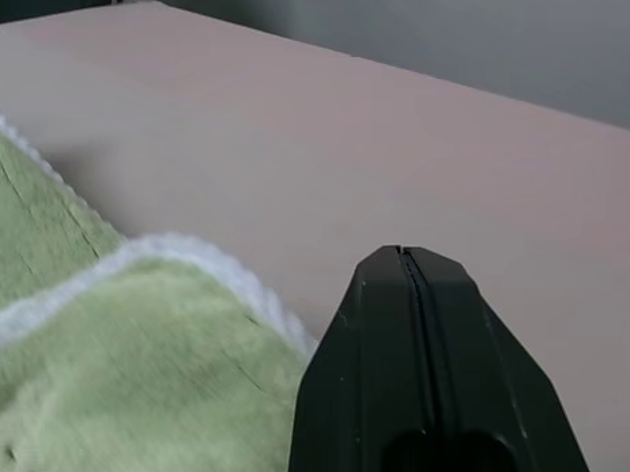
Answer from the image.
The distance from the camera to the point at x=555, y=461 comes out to 57 mm.
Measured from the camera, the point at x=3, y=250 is 182 mm away.
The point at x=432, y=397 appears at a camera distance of 62 mm.
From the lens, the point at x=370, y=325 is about 69 mm away.
